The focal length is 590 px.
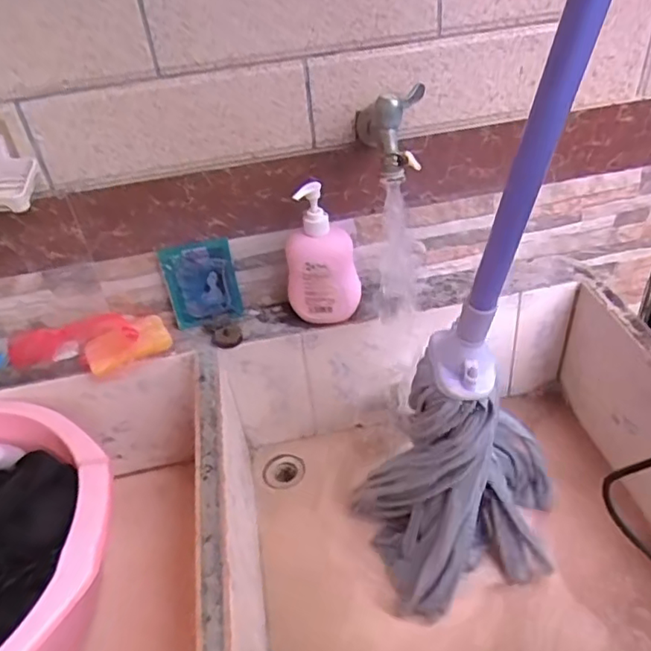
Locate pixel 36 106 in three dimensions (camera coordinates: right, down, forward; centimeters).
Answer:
(-30.4, -23.0, 61.8)

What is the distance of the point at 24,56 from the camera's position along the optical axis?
584 mm

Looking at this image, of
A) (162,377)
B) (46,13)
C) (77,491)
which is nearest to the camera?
(46,13)

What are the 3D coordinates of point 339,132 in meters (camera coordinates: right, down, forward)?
(0.016, -0.226, 0.690)

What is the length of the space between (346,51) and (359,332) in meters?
0.34

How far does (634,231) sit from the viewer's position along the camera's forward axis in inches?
34.80

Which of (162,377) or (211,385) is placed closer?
(211,385)

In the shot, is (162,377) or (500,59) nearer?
(500,59)

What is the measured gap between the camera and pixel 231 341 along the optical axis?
76.0 centimetres

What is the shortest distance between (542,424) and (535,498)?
144 mm

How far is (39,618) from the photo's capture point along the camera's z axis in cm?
52.5

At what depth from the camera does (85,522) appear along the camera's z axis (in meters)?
0.59

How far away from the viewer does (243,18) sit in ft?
1.96

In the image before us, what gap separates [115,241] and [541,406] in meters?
0.65

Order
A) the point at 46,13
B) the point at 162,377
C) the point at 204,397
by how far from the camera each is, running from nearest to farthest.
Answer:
the point at 46,13
the point at 204,397
the point at 162,377

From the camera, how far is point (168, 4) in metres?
0.58

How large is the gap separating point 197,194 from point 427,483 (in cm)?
43.2

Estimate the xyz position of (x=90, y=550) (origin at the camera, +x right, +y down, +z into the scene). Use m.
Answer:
(-0.226, 0.216, 0.564)

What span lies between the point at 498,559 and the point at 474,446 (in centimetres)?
19.1

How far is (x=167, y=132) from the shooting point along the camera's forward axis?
0.66m

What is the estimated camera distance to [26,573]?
0.58 metres

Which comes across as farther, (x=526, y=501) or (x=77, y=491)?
(x=526, y=501)

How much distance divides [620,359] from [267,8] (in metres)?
0.58
